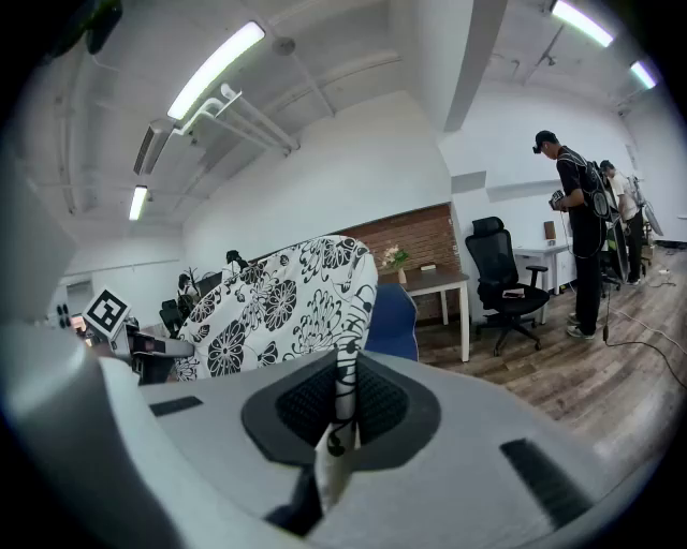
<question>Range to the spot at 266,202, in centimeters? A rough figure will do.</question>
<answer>225 cm</answer>
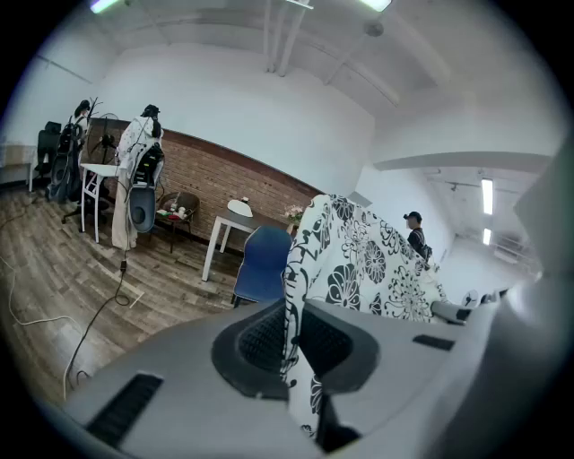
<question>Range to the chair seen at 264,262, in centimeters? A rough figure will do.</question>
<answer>122 cm</answer>
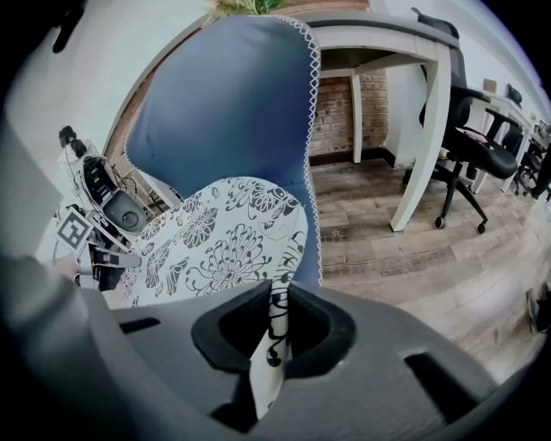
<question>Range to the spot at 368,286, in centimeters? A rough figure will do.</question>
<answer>43 cm</answer>
